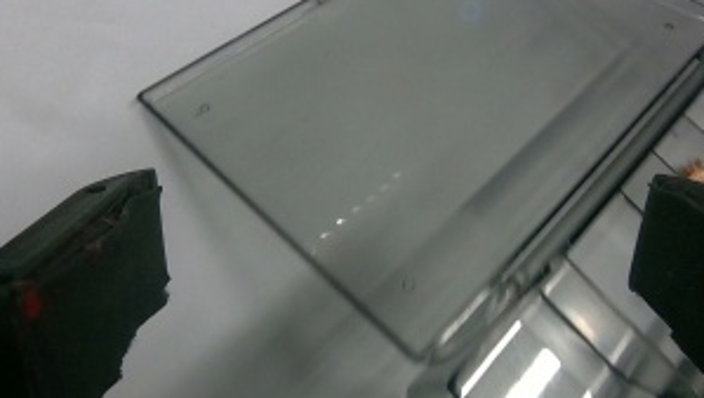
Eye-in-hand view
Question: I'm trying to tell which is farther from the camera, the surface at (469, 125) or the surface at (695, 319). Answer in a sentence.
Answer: My answer is the surface at (469, 125).

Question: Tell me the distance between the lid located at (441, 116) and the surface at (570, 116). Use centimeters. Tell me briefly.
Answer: 5.7 cm or so.

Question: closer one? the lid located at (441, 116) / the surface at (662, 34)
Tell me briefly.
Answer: Closer: the lid located at (441, 116)

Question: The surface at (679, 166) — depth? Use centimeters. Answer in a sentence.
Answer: It's about 21.2 cm away.

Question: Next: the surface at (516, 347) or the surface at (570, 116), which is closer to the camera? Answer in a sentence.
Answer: That's the surface at (516, 347).

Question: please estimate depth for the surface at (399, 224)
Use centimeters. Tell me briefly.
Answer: About 17.5 cm from the camera.

